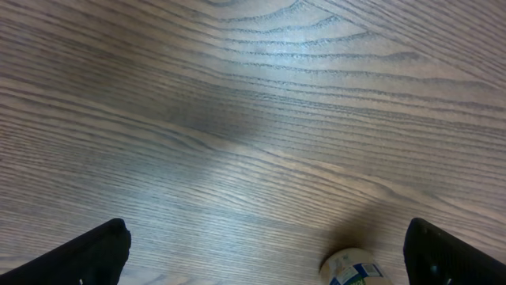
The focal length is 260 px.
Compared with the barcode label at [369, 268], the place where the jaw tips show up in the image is higher.
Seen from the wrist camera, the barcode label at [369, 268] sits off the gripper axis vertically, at 15.5 centimetres down.
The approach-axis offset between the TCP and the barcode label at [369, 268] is 10.5 centimetres.
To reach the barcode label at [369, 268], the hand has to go right.
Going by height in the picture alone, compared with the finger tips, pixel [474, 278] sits lower.
